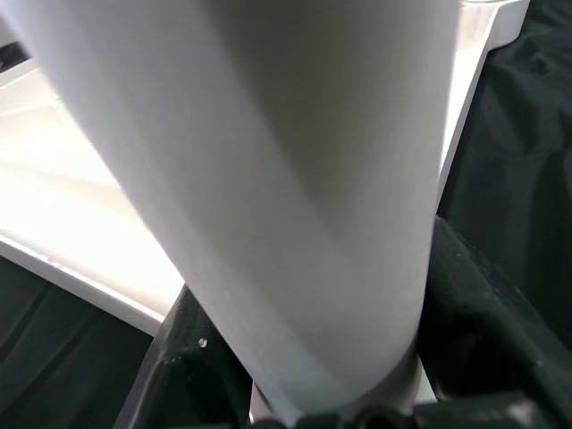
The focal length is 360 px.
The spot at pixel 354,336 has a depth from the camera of 0.056 m.
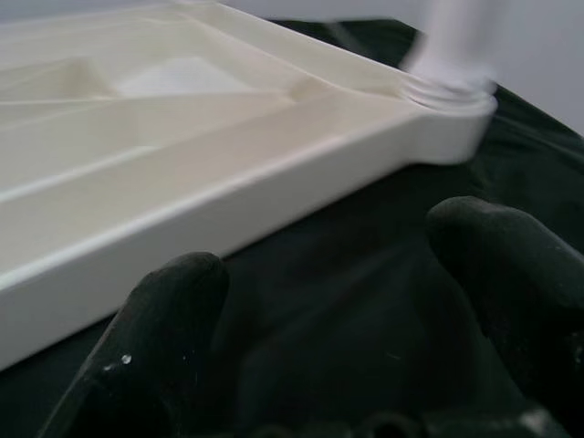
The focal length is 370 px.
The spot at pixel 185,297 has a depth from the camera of 0.076 m.
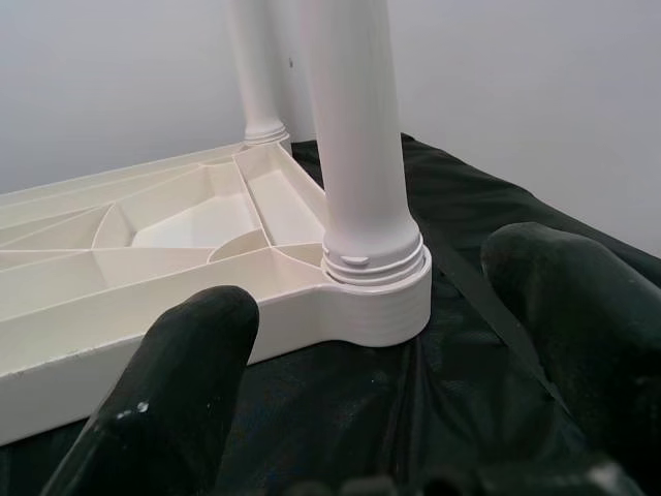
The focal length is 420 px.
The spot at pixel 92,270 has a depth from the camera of 0.256 m.
